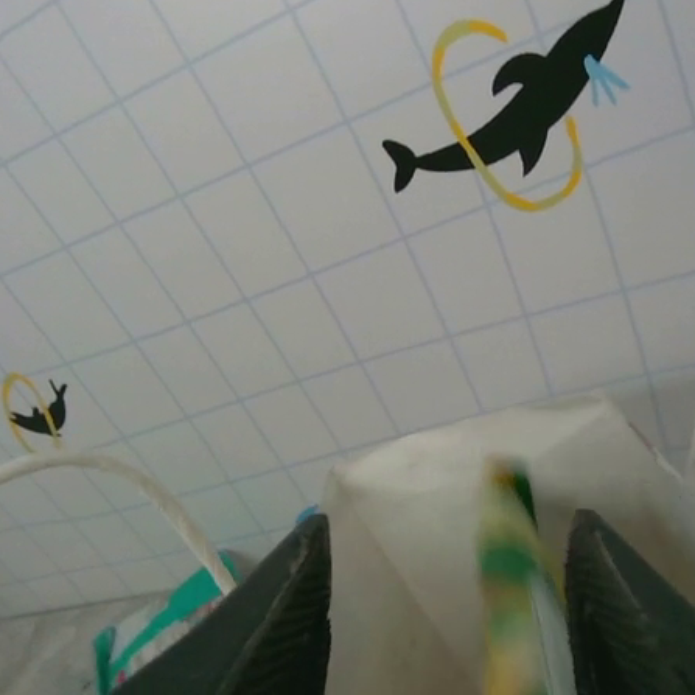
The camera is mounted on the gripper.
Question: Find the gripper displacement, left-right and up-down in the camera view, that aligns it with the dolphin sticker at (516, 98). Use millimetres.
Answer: right: 43; up: 33

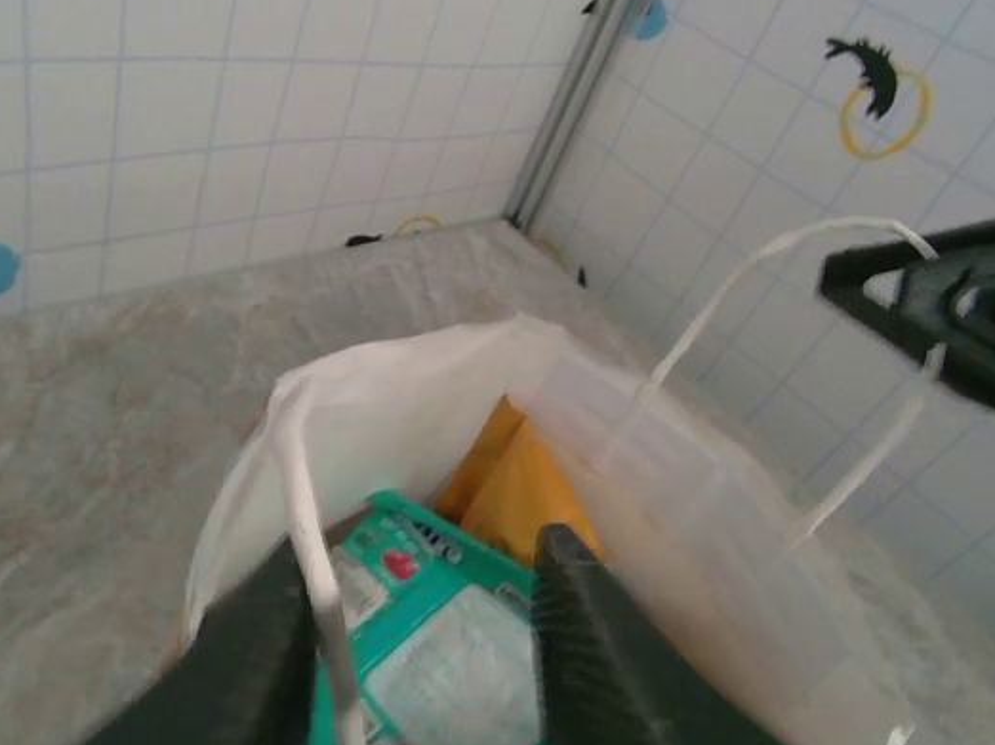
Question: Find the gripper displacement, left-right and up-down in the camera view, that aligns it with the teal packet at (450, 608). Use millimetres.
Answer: right: 10; down: 160

